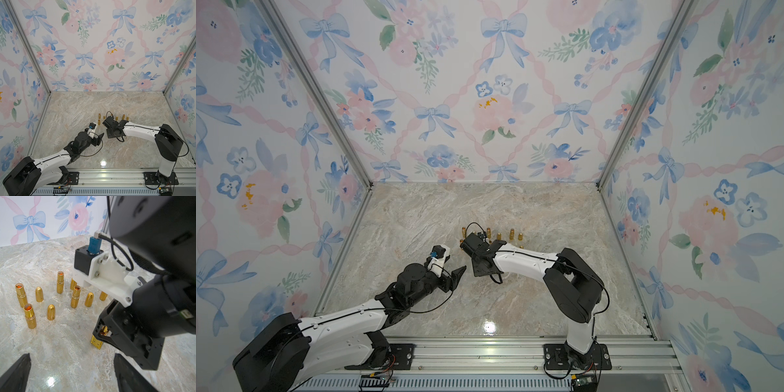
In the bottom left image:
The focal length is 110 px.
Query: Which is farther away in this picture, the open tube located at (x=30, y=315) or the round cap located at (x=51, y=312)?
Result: The round cap.
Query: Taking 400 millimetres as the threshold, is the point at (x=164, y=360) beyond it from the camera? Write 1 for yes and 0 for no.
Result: 0
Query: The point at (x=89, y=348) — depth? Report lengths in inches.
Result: Approximately 8.9 inches.
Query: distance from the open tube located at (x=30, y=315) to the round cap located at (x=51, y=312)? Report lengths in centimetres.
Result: Approximately 4.8 centimetres.
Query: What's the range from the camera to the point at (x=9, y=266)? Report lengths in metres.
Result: Approximately 0.314 metres.
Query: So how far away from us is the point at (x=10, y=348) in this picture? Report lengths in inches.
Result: Approximately 6.9 inches.
